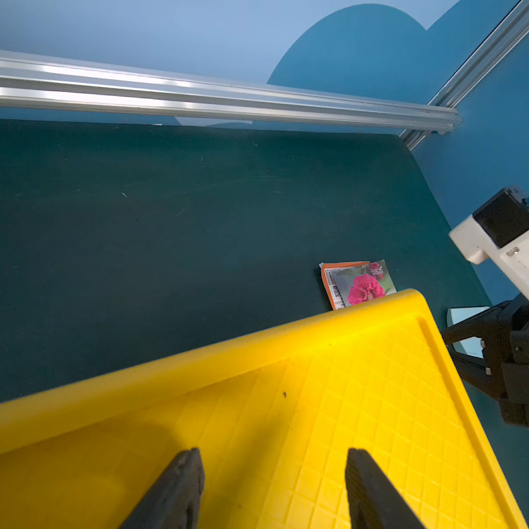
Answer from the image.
The gripper is lined up with the metal rail near column 132, row 95 once it moves 6 inches to the left and 4 inches up.
The left-right offset of the pink-flowered seed bag near column 363, row 286 with respect to the end effector is 5 inches to the right.
From the lens, the metal rail near column 132, row 95 is about 13 inches away.
